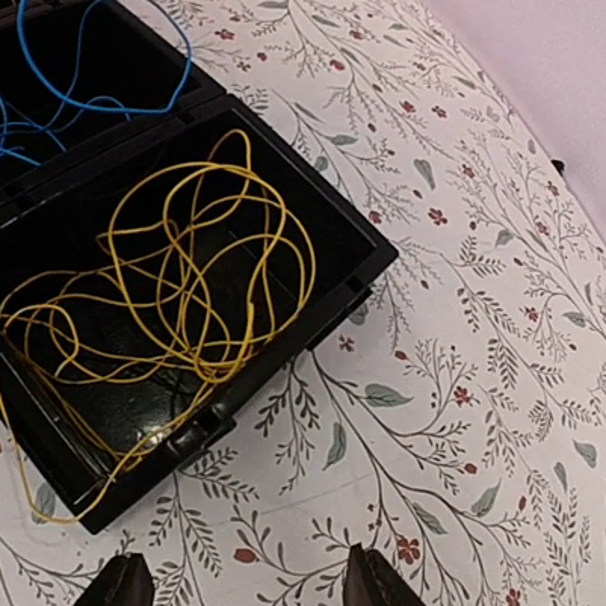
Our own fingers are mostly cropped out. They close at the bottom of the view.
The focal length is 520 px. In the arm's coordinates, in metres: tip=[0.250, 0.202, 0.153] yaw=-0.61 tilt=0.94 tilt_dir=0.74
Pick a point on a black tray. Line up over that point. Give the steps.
Black tray: pixel (43, 228)
Going straight down, the gripper lands at: (156, 561)
Gap right in the picture ≈ -0.062 m
Gap up in the picture ≈ 0.131 m
Picture right, in the arm's axes = (cos(yaw), sin(yaw)) = (cos(-0.61), sin(-0.61)) = (0.820, -0.573)
Picture up, in the arm's axes = (-sin(yaw), cos(yaw)) = (0.573, 0.820)
Move = gap right × picture right + gap up × picture up = -0.062 × (0.820, -0.573) + 0.131 × (0.573, 0.820) = (0.024, 0.143) m
Goal = tip + move = (0.250, 0.202) + (0.024, 0.143) = (0.274, 0.345) m
Length of the move = √(0.024² + 0.143²) = 0.145 m
Lined up before the move (within 0.02 m)? 0.145 ≥ 0.02, so no
